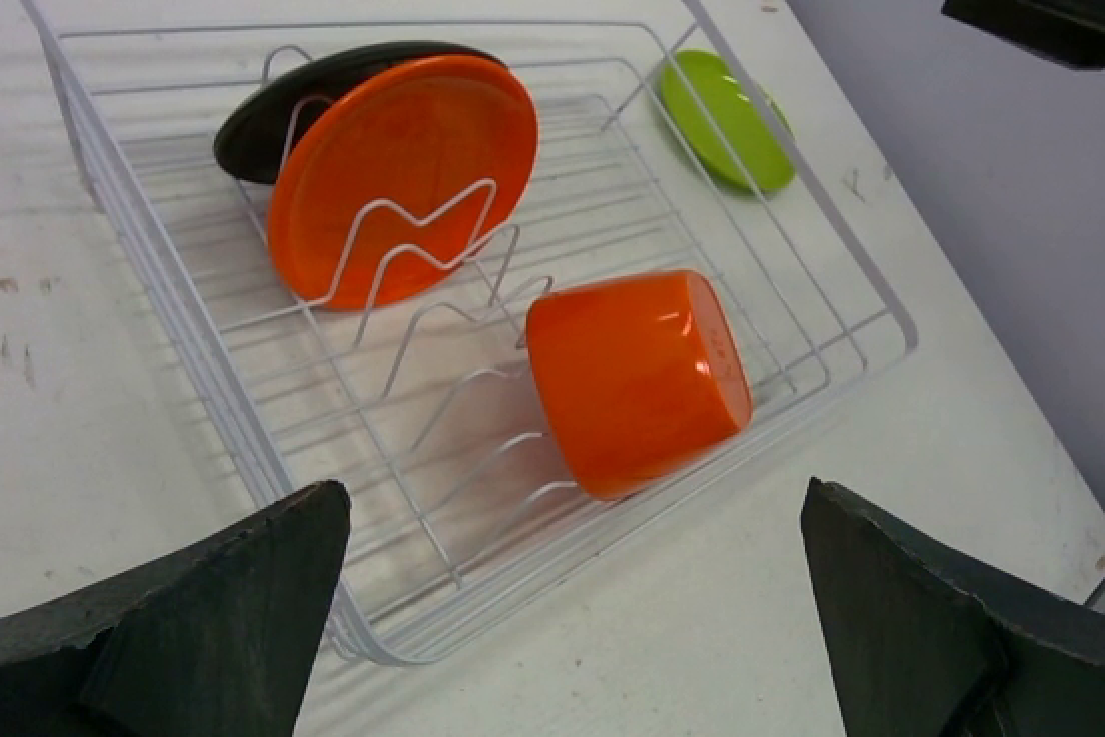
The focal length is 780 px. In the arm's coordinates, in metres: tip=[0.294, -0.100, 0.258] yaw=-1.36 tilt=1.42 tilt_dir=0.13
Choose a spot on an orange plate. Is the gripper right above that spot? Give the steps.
Orange plate: pixel (439, 125)
Spot straight below the gripper: (297, 727)
Error right in the image ≈ -0.010 m (as if seen from straight overhead; perspective puts the point's pixel right of the landing spot)
Error up in the image ≈ 0.245 m
Image right, in the arm's axes = (cos(yaw), sin(yaw)) = (cos(-1.36), sin(-1.36)) = (0.209, -0.978)
Image up, in the arm's axes = (-sin(yaw), cos(yaw)) = (0.978, 0.209)
Move = error right × image right + error up × image up = -0.010 × (0.209, -0.978) + 0.245 × (0.978, 0.209) = (0.238, 0.061) m
New position = tip + move = (0.294, -0.100) + (0.238, 0.061) = (0.532, -0.039) m
Length of the move = √(0.238² + 0.061²) = 0.246 m
Lined up (within 0.02 m)? 0.246 ≥ 0.02, so no
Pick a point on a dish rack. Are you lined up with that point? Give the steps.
Dish rack: pixel (407, 401)
Spot straight below the gripper: (297, 727)
Error right in the image ≈ 0.024 m
Error up in the image ≈ 0.166 m
Image right, in the arm's axes = (cos(yaw), sin(yaw)) = (cos(-1.36), sin(-1.36)) = (0.209, -0.978)
Image up, in the arm's axes = (-sin(yaw), cos(yaw)) = (0.978, 0.209)
Move = error right × image right + error up × image up = 0.024 × (0.209, -0.978) + 0.166 × (0.978, 0.209) = (0.167, 0.011) m
New position = tip + move = (0.294, -0.100) + (0.167, 0.011) = (0.461, -0.089) m
Length of the move = √(0.167² + 0.011²) = 0.167 m
Lined up (within 0.02 m)? 0.167 ≥ 0.02, so no
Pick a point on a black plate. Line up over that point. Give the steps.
Black plate: pixel (247, 145)
Spot straight below the gripper: (297, 727)
Error right in the image ≈ -0.085 m
Error up in the image ≈ 0.230 m
Image right, in the arm's axes = (cos(yaw), sin(yaw)) = (cos(-1.36), sin(-1.36)) = (0.209, -0.978)
Image up, in the arm's axes = (-sin(yaw), cos(yaw)) = (0.978, 0.209)
Move = error right × image right + error up × image up = -0.085 × (0.209, -0.978) + 0.230 × (0.978, 0.209) = (0.207, 0.131) m
New position = tip + move = (0.294, -0.100) + (0.207, 0.131) = (0.501, 0.031) m
Length of the move = √(0.207² + 0.131²) = 0.245 m
Lined up already (within 0.02 m)? 0.245 ≥ 0.02, so no
